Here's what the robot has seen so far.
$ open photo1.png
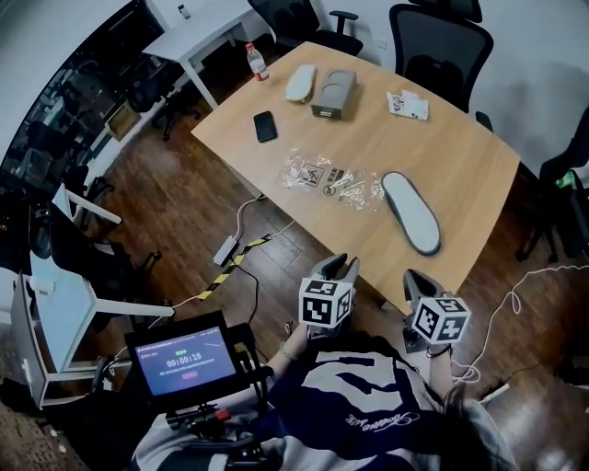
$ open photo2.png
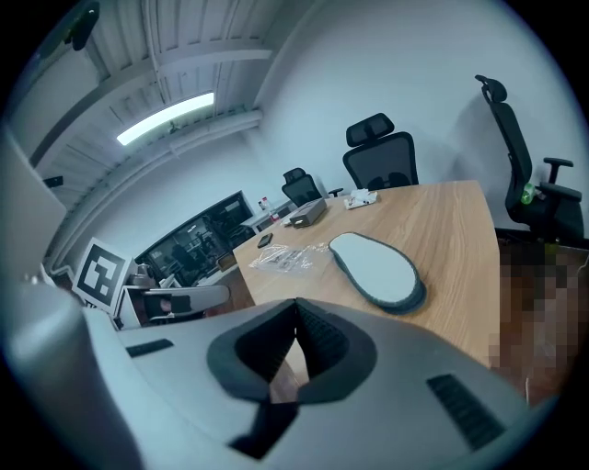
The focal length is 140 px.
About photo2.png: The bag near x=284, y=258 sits 515 mm from the camera.
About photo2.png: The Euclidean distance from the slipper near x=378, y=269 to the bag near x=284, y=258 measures 347 mm.
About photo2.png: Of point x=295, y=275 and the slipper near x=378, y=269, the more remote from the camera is point x=295, y=275.
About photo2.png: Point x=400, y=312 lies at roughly 161 mm from the camera.
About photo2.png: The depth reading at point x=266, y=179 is 2947 mm.
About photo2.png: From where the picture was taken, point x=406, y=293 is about 161 mm away.
